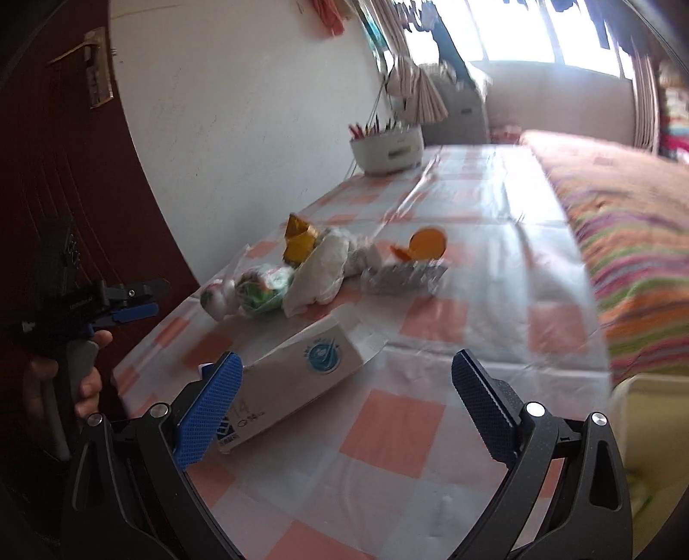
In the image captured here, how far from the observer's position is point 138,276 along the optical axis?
0.345 metres

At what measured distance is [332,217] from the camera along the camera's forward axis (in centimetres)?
50.7

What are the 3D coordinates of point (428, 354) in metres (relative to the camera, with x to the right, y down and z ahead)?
(0.064, 0.056, 0.194)

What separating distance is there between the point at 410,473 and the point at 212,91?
2.796ft

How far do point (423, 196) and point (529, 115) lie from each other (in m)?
2.311

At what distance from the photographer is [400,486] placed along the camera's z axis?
0.117 m

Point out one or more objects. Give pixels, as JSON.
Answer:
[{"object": "bed", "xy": [637, 241]}]

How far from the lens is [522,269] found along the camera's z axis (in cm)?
23.7

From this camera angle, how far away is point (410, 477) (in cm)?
12.1

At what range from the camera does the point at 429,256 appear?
0.906ft

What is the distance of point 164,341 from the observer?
306 millimetres

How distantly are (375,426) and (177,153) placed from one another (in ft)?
2.233

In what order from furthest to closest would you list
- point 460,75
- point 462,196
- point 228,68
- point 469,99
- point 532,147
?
1. point 469,99
2. point 460,75
3. point 532,147
4. point 228,68
5. point 462,196

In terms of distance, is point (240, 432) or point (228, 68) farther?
point (228, 68)

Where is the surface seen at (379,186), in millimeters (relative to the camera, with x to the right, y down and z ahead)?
(80, -230, 606)

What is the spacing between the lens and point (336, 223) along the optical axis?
18.59 inches

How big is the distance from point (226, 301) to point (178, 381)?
0.110m

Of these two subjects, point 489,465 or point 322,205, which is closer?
point 489,465
